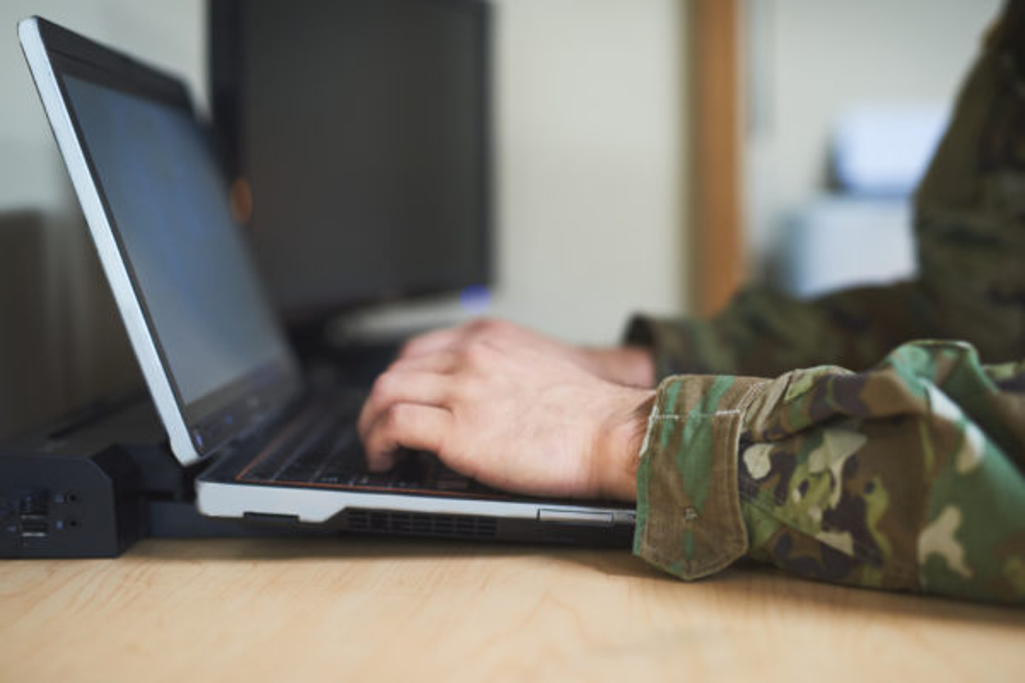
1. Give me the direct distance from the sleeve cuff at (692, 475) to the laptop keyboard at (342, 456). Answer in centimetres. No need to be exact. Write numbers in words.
Twenty-one centimetres
